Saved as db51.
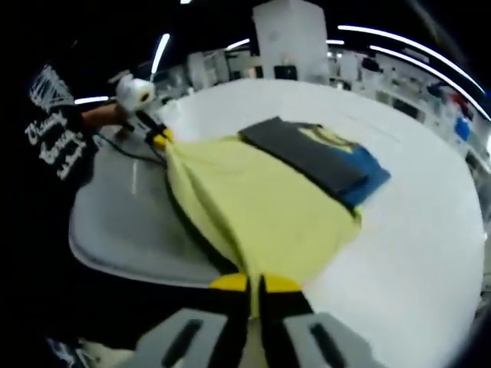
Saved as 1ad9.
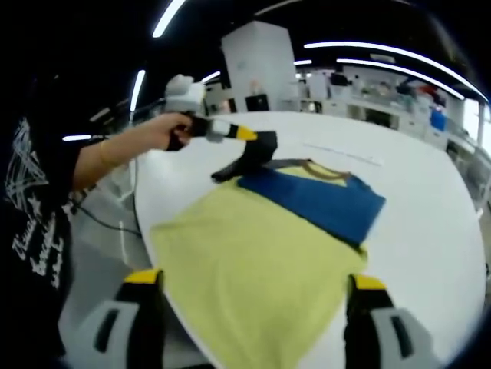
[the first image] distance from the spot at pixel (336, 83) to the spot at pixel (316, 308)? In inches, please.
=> 124.6 inches.
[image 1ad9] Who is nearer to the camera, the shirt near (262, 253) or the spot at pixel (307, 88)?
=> The shirt near (262, 253).
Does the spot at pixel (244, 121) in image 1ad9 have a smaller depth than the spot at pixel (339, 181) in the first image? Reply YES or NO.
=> NO.
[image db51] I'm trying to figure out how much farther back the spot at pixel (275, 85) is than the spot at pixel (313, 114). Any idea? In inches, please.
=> 18.4 inches.
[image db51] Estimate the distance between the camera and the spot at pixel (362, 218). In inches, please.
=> 7.4 inches.
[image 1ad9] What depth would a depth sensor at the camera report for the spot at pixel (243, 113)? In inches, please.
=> 52.6 inches.
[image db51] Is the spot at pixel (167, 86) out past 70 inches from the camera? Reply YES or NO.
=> YES.
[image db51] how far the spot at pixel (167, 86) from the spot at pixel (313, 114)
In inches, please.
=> 222.0 inches.
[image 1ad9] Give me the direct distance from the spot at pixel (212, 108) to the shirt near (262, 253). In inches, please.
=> 221.2 inches.
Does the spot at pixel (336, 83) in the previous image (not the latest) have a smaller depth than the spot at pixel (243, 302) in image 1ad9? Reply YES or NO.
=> NO.
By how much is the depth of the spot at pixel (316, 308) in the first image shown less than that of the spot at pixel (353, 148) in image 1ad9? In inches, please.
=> 12.3 inches.
